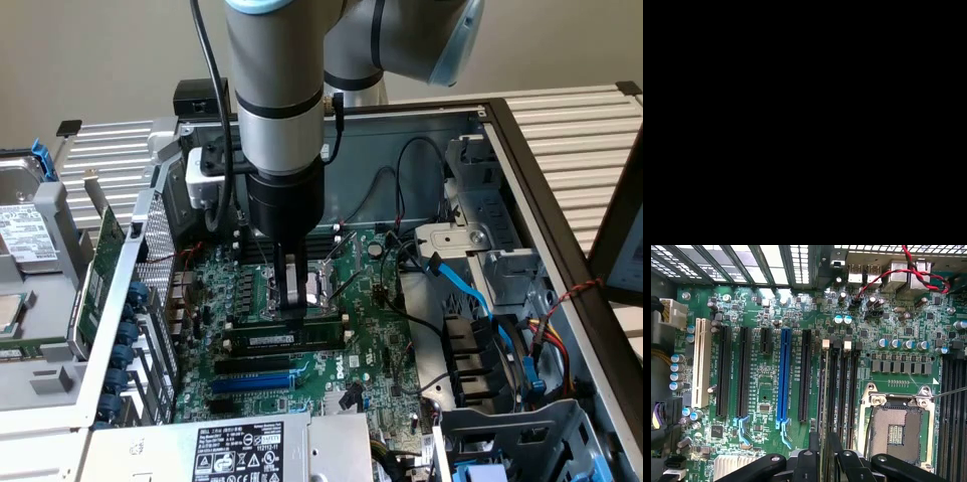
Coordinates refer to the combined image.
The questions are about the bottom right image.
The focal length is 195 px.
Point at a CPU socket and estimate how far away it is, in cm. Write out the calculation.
Pixel: (896, 430)
Edges: (858, 424), (934, 428)
Apparent size = sqrt((934 - 858)^2 + (428 - 424)^2) = 76 px
Physical size: about 7.8 cm
Distance = focal length * physical size / apparent size = 195 * 7.8 / 76 = 20.0 cm
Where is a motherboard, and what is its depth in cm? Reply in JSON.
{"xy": [770, 393], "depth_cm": 19.9}
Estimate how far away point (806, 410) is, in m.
0.194
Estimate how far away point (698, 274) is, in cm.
17.7
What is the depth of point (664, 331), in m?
0.189
